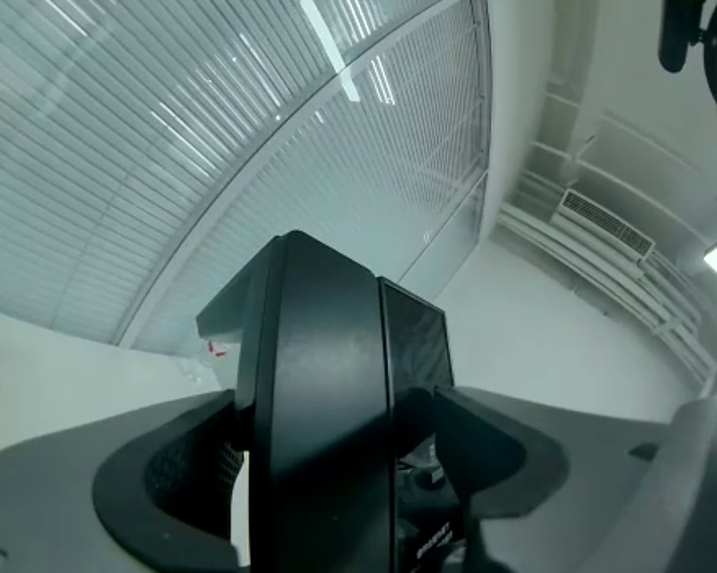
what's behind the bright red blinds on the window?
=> the blinds aren't red, they're pale grey-green
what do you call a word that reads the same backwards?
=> a palindrome
Identify the one closer to the camera: pixel (503, 220) or the point near (321, 344).
=> point near (321, 344)
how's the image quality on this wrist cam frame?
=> a bit soft, with a greenish tint and wide-angle distortion
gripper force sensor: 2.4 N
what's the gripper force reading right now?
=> The gripper force sensor reads 2.4 N.
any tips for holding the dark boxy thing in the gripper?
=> Keep a firm, even grip on both sides and move slowly so it doesn't slip or twist.
